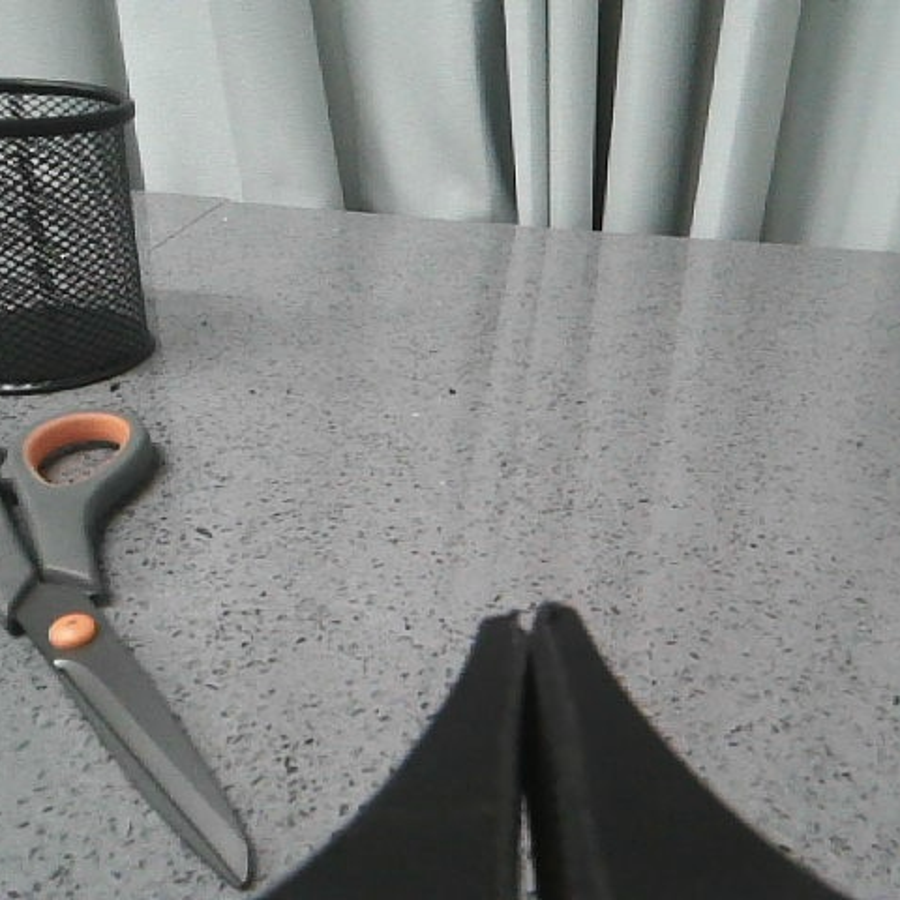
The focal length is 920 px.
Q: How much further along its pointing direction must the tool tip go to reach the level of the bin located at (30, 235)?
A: It's 22.7cm.
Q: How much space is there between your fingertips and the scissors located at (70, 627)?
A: 14.8cm from the fingertips.
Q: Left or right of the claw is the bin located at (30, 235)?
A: The bin located at (30, 235)? left.
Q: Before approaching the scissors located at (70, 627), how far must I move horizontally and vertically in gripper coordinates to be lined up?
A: Move 10.8cm left and 4.8cm down.
